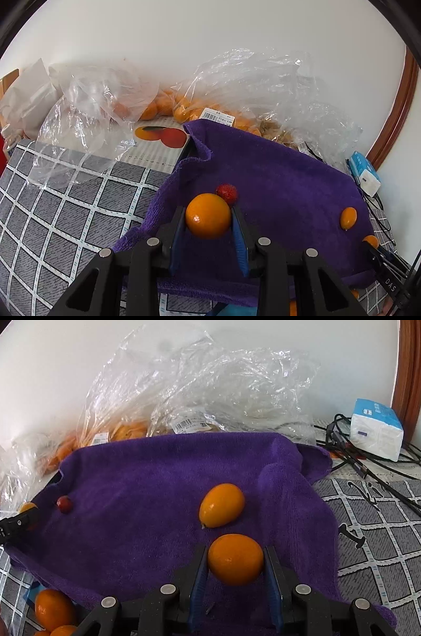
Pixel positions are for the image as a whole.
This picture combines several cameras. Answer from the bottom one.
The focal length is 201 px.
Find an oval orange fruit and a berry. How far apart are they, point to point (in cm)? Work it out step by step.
Oval orange fruit: pixel (221, 504), depth: about 15.9 cm
Berry: pixel (64, 503), depth: about 18.6 cm
Gap across the image: about 20.8 cm
Depth gap = 18.6 - 15.9 = 2.7 cm
Straight-line distance = sqrt(gap across the image^2 + depth gap^2) = sqrt(20.8^2 + 2.7^2) = 21.0 cm
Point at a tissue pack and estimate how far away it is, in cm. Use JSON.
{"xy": [377, 432], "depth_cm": 22.9}
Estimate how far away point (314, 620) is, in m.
0.057
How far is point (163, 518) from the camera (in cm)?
18.2
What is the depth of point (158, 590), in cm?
7.3
